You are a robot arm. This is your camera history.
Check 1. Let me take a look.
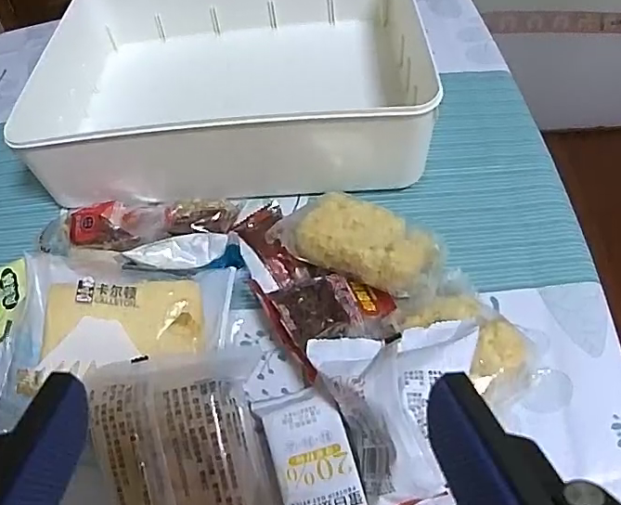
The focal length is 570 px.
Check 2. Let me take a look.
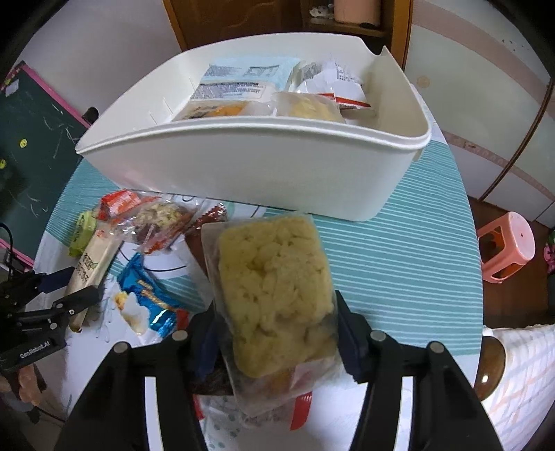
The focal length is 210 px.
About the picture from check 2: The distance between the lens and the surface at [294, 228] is 11.2 centimeters.
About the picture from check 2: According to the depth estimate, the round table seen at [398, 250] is 13.7 centimeters from the camera.
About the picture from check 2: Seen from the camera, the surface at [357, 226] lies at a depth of 14.9 centimeters.
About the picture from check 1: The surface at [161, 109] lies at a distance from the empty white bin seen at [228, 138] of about 16.4 centimeters.
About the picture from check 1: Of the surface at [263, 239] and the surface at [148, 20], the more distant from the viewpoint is the surface at [148, 20].
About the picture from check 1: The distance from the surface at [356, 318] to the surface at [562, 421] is 14.2 centimeters.
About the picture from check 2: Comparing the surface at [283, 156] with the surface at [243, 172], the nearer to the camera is the surface at [283, 156].
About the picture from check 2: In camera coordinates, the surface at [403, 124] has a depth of 10.1 centimeters.
